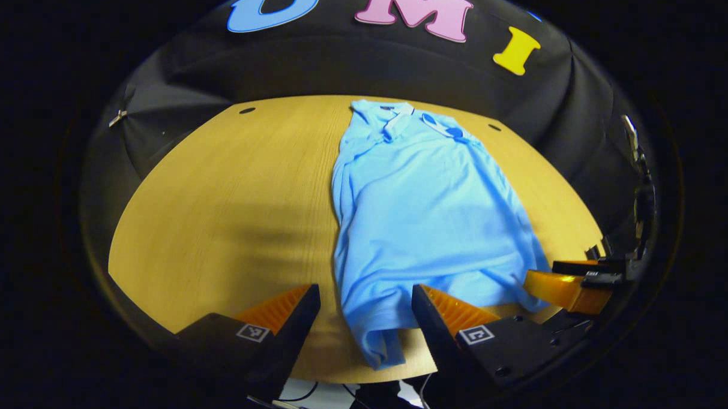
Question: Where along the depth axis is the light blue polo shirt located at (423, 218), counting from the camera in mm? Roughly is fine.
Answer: approx. 206 millimeters

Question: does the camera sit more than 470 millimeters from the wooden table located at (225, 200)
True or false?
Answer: false

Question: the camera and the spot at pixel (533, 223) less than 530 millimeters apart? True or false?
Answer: true

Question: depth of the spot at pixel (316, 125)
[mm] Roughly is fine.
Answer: approx. 355 millimeters

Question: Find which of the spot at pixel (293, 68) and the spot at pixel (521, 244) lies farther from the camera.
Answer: the spot at pixel (293, 68)

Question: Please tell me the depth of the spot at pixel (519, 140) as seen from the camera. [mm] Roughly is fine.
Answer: approx. 482 millimeters

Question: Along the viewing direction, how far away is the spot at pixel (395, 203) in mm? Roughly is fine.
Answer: approx. 216 millimeters

